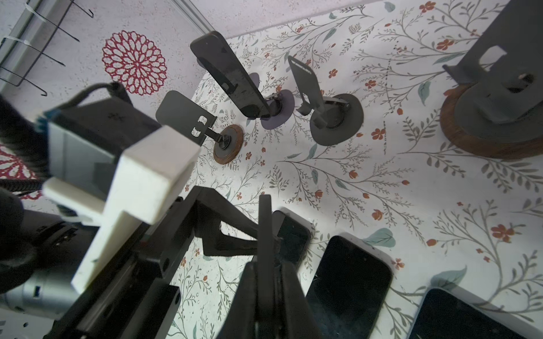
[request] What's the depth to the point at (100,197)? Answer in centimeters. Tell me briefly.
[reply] The point at (100,197) sits about 7.5 cm away.
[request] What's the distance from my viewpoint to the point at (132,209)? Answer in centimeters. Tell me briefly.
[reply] Its depth is about 7.7 cm.
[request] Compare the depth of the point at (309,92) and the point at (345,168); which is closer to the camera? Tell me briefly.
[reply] It's the point at (309,92).
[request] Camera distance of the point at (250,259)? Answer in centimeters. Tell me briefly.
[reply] The point at (250,259) sits about 31.2 cm away.
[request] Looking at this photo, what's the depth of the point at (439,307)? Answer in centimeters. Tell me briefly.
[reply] The depth is 17.2 cm.
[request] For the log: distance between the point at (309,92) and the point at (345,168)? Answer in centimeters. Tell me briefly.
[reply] Around 11.0 cm, point to point.
